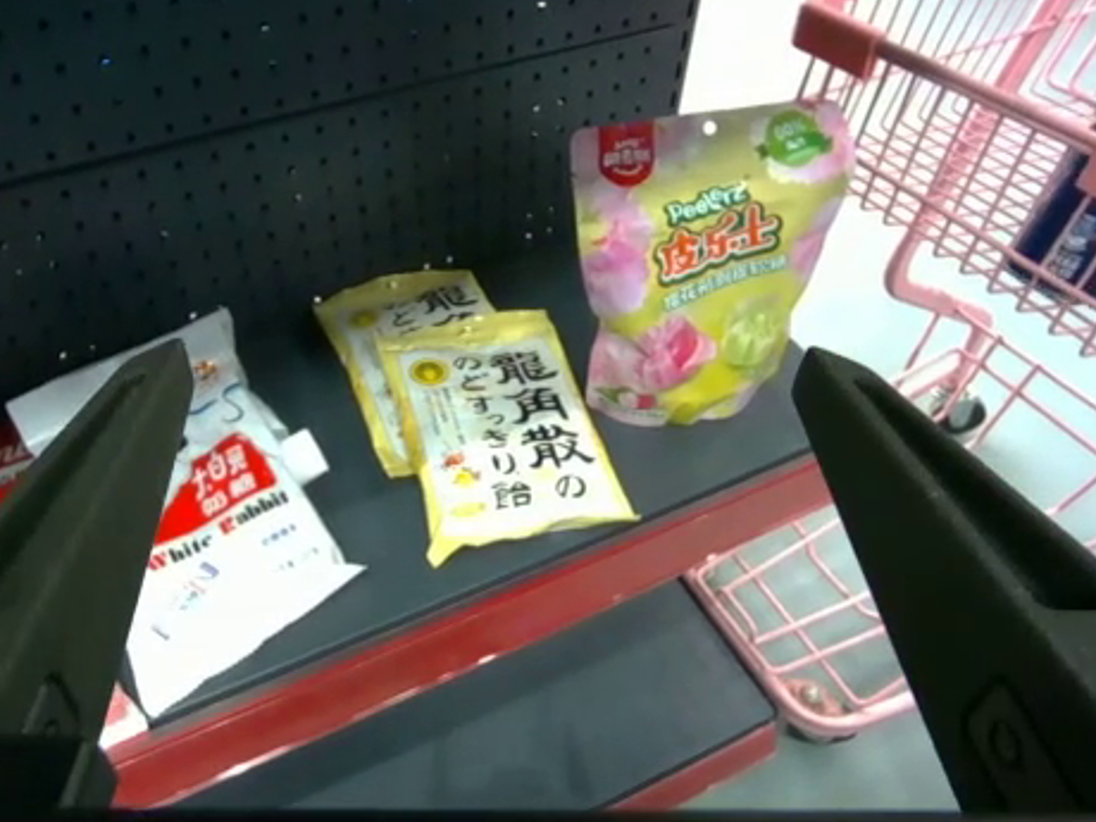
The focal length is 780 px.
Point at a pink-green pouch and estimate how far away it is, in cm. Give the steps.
Location: (711, 265)
Endpoints: (709, 113), (729, 415)
Size in pixels = √((729 - 709)² + (415 - 113)²) = 303 px
Actual size ≈ 20.3 cm
Depth = focal length · actual size / size in pixels = 780 · 20.3 / 303 = 52.3 cm
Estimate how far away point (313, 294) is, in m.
0.626
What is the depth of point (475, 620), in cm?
46.5
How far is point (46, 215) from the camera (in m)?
0.503
